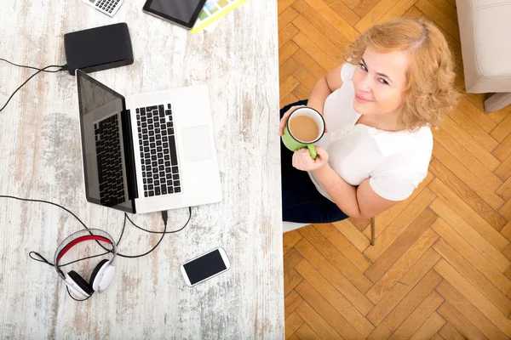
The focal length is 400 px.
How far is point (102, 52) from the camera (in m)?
1.244
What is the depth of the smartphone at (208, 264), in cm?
114.7
